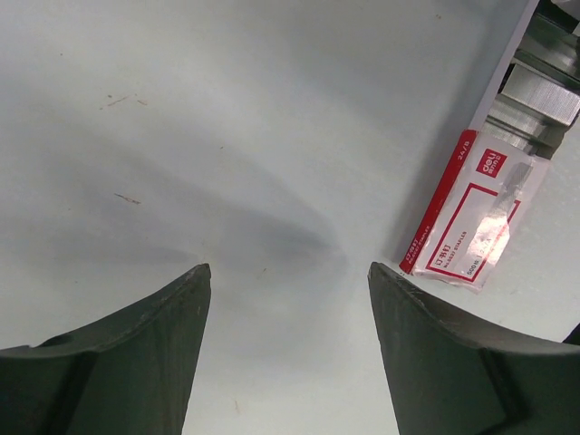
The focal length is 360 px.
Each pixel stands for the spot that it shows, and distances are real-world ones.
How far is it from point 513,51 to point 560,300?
13.1 centimetres

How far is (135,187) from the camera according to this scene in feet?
0.448

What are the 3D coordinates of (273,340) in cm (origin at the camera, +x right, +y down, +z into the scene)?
(-1.0, 5.8, 17.1)

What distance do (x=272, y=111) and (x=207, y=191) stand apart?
41 millimetres

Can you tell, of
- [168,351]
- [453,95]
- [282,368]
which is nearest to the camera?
[168,351]

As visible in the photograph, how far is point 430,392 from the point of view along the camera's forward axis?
8.7cm

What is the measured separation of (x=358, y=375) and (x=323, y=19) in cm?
16.6

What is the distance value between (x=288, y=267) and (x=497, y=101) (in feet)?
0.357

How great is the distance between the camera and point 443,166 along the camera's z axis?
15.1 centimetres

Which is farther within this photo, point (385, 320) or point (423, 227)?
point (423, 227)

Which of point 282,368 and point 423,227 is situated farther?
point 282,368

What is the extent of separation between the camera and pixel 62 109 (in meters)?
0.123

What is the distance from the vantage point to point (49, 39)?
0.115 meters

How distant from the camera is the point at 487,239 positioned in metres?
0.154

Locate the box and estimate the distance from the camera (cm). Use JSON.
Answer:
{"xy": [471, 217], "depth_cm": 14.9}

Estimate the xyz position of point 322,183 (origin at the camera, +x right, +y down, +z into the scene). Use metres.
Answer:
(0.012, -0.015, 0.147)

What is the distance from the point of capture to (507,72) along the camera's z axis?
136 mm

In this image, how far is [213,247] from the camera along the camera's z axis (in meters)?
0.150
